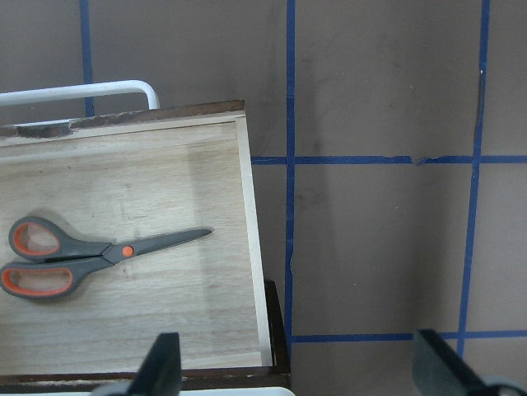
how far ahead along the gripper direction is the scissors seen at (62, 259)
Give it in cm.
20.1
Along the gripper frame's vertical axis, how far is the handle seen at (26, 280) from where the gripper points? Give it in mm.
down by 40
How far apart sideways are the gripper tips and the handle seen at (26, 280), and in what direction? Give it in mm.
left by 242
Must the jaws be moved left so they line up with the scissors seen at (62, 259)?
Yes
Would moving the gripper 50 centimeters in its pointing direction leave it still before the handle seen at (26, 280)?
No
